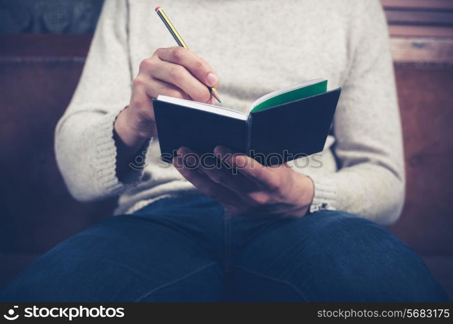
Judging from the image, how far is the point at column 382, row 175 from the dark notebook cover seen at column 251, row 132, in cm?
Roughly 28.0 centimeters.

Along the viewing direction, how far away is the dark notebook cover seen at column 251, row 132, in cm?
It's about 44.2 centimeters away.

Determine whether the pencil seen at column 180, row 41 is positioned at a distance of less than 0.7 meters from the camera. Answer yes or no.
Yes

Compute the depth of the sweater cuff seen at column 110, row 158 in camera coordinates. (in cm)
That's 55.0 centimeters.

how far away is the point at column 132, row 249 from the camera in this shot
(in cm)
50.6 centimeters.

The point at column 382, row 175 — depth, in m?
It's roughly 0.634 meters from the lens.

